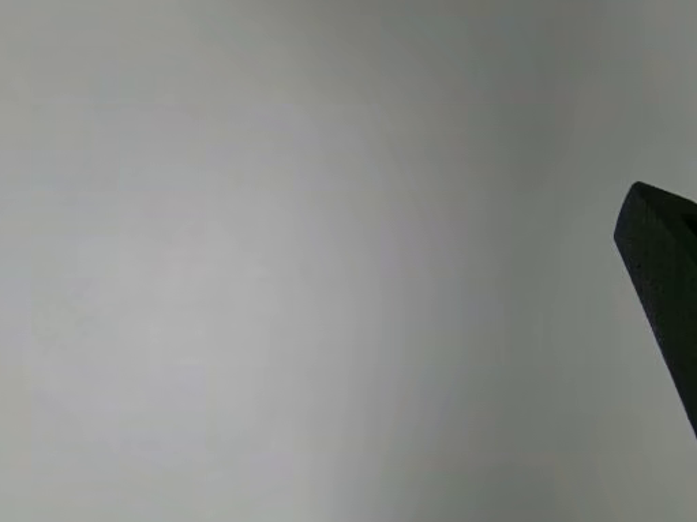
How far off is point <261, 211> from whoever took this picture? -> Roughly 0.326 m from the viewpoint.
Does point <87, 350> fall at a range of less than 0.65 m from the camera? Write 1 for yes and 0 for no. -> 1
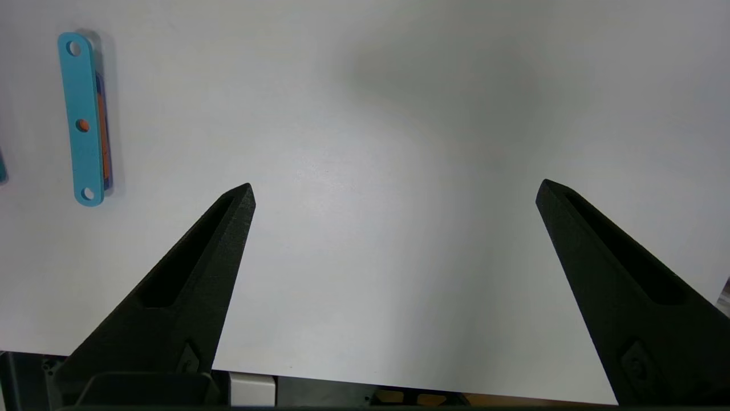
How far off is point <617, 87> from whoever took this picture? -> Roughly 0.260 m from the viewpoint.
Does point <219, 148> fall at a range of less than 0.6 m from the camera? Write 1 for yes and 0 for no. -> 1
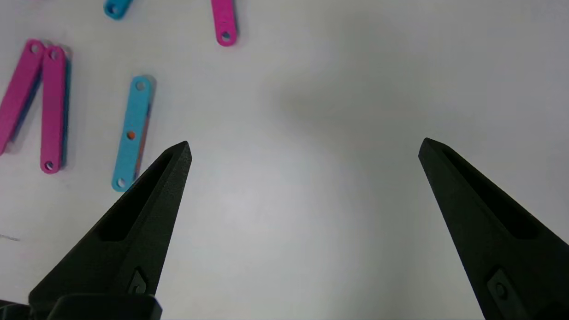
How far off is point <28, 76> from whoever took this picture? -> Roughly 0.299 m from the viewpoint.
Does point <456, 31> fall at a range of less than 0.38 m from the camera? Write 1 for yes and 0 for no. -> 1
